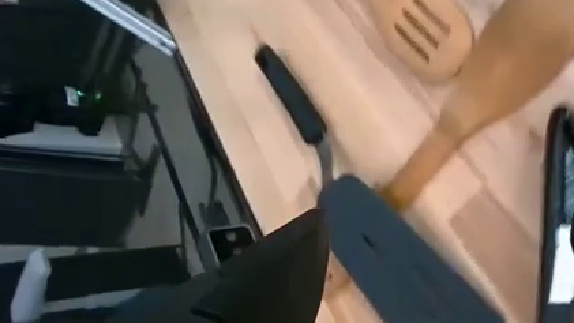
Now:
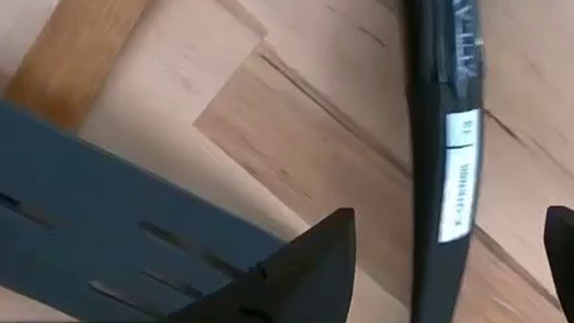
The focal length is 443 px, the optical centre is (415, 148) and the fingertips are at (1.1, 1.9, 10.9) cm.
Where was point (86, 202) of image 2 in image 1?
[397, 245]
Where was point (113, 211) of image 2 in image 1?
[405, 252]
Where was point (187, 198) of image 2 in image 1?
[436, 253]
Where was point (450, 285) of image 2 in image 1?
out of view
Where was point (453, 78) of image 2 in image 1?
[564, 214]
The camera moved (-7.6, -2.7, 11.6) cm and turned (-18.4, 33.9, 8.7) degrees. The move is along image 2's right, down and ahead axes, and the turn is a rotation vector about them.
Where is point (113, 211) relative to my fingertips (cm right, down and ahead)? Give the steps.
Match in image 1: (405, 252)
Lens distortion: small
Corrected for the turn = (405, 252) rotated by (18.4, -33.9, -8.7) degrees = (115, 134)
Parallax in y = 134 - 211 = -77 px
Pixels from centre = 134 - 148 = -14 px
Depth = (focal length * move down - pixels from centre * move ahead) / parallax = (443 * (-2.7) - (-14) * 11.6) / (-77) = (-1196.1 - (-162.4)) / (-77) = -1033.7 / (-77) = 13.4 cm
Right of the camera = (x - centre x) * depth / focal length = (113 - 415) * 13.4 / 443 = -9.1 cm
Down from the camera = (y - centre y) * depth / focal length = (211 - 148) * 13.4 / 443 = 1.9 cm
Offset = (right, down, depth) - fingertips = (-9.1, 1.9, 13.4) - (1.1, 1.9, 10.9) = (-10.2, 0.0, 2.5) cm
Between the fingers? no
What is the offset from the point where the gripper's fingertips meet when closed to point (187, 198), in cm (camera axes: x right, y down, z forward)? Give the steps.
Match in image 1: (436, 253)
Lens distortion: small
Corrected for the turn = (436, 253) rotated by (18.4, -33.9, -8.7) degrees = (156, 127)
Parallax in y = 127 - 198 = -71 px
Pixels from centre = 127 - 148 = -21 px
Depth = (focal length * move down - pixels from centre * move ahead) / parallax = (443 * (-2.7) - (-21) * 11.6) / (-71) = (-1196.1 - (-243.6)) / (-71) = -952.5 / (-71) = 13.4 cm
Right of the camera = (x - centre x) * depth / focal length = (187 - 415) * 13.4 / 443 = -6.9 cm
Down from the camera = (y - centre y) * depth / focal length = (198 - 148) * 13.4 / 443 = 1.5 cm
Offset = (right, down, depth) - fingertips = (-6.9, 1.5, 13.4) - (1.1, 1.9, 10.9) = (-8.0, -0.4, 2.5) cm
Between the fingers? no
